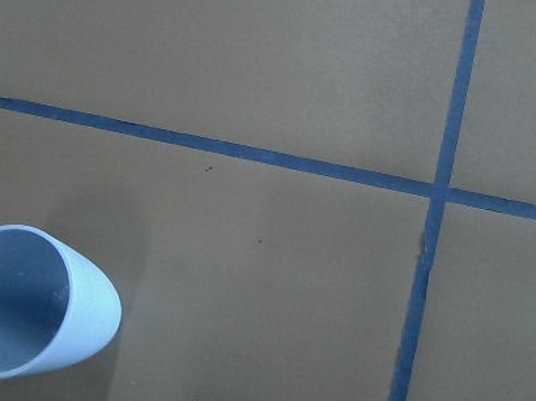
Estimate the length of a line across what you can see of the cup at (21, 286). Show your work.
True size ≈ 7.8 cm
Edge pixels: (11, 225), (36, 372)
Size in the image = √((36 - 11)² + (372 - 225)²) = 149 px
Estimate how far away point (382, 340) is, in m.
0.382
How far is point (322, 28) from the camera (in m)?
0.450
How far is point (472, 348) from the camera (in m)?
0.374
